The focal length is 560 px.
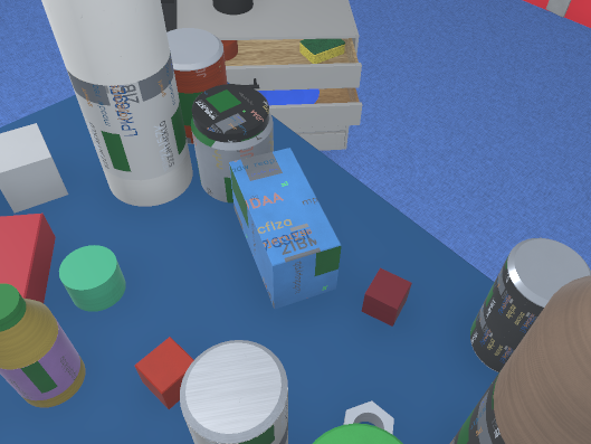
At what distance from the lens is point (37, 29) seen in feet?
7.532

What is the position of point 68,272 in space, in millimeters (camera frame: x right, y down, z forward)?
(-195, 43, 504)

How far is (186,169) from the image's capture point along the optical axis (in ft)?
1.967

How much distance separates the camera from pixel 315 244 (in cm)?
48.0

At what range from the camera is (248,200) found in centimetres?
51.0

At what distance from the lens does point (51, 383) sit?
17.41 inches

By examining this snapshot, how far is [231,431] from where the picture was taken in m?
0.332

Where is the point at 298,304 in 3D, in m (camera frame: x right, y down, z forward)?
(0.004, 0.078, 0.525)

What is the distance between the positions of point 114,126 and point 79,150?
157 mm

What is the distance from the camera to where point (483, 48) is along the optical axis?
7.553 feet

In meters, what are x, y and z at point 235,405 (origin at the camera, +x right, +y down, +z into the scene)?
(-0.036, 0.110, 0.342)

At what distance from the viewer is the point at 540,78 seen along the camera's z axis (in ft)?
7.148

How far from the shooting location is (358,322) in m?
0.513
